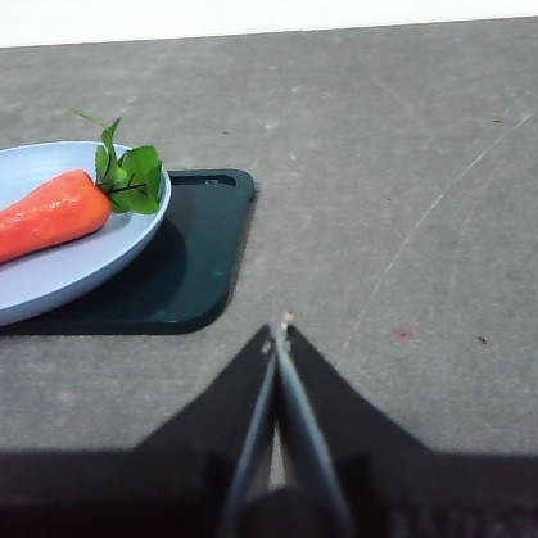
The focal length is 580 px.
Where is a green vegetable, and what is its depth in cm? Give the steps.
Pixel: (129, 177)
Edges: (95, 166), (153, 146)
Size in the image = √((153 - 95)² + (166 - 146)²) = 61 px
Actual size ≈ 4.0 cm
Distance from the camera = focal length · actual size / size in the image = 580 · 4.0 / 61 = 38.0 cm
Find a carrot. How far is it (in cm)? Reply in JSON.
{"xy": [68, 207], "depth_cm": 34.7}
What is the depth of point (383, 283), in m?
0.324
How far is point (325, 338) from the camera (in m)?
0.293
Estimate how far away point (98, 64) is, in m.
0.691
